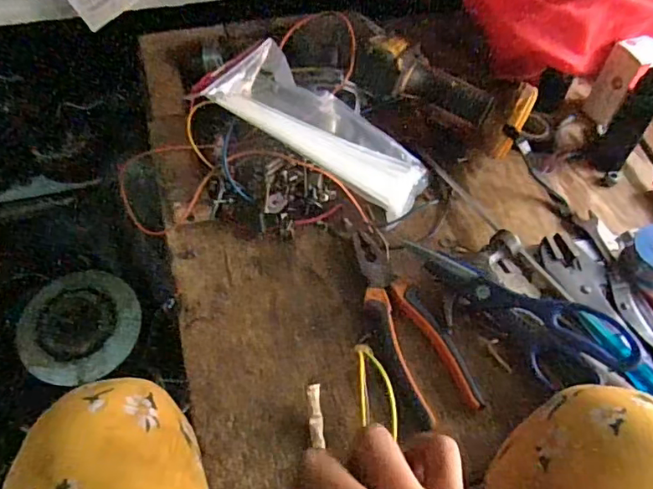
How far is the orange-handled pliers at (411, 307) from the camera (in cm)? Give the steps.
Opposite edges: (363, 230), (431, 429)
Physical size parallel to the image plane ~ 18.6 cm
Size in pixels = sqrt((431 - 363)**2 + (429 - 230)**2) = 210 px
Focal length ~ 530 px
Depth = focal length * physical size / size in pixels = 530 * 18.6 / 210 = 46.9 cm
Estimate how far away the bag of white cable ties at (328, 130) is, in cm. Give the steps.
Opposite edges: (233, 64), (422, 192)
Physical size parallel to the image plane ~ 23.1 cm
Size in pixels = sqrt((422 - 233)**2 + (192 - 64)**2) = 228 px
Depth = focal length * physical size / size in pixels = 530 * 23.1 / 228 = 53.7 cm
